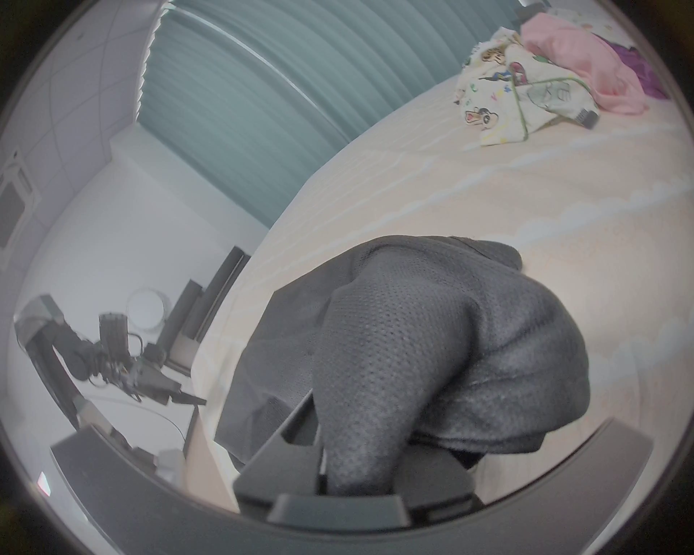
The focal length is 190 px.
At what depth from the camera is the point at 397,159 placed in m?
0.28

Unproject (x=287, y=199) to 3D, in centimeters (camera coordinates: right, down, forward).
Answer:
(-66.2, -88.3, 195.2)

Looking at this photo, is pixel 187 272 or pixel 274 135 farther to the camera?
pixel 187 272

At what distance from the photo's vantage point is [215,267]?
1973 mm

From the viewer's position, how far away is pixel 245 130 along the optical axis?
1.32 meters

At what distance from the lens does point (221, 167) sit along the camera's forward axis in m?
1.70

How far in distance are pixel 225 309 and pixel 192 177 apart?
228.3 cm

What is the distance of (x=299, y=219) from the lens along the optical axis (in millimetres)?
528

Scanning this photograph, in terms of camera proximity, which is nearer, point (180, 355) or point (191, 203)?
point (180, 355)

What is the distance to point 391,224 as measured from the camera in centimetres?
18.2

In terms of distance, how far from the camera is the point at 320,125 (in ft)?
4.04

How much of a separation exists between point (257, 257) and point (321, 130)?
1.25 m

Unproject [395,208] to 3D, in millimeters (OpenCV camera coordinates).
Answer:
(54, -76, 193)

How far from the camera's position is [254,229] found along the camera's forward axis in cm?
228.0

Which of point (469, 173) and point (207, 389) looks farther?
point (207, 389)

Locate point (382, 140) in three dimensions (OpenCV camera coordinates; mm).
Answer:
(103, -389, 450)

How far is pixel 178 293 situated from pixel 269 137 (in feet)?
6.13

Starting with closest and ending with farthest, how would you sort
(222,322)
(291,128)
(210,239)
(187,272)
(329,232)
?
(329,232), (222,322), (291,128), (187,272), (210,239)

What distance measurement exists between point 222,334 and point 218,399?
0.26m

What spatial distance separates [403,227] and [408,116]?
1.818 ft

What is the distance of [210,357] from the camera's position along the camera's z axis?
422mm

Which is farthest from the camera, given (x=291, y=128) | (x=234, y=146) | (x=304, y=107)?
(x=234, y=146)

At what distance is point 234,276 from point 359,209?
7.343 ft
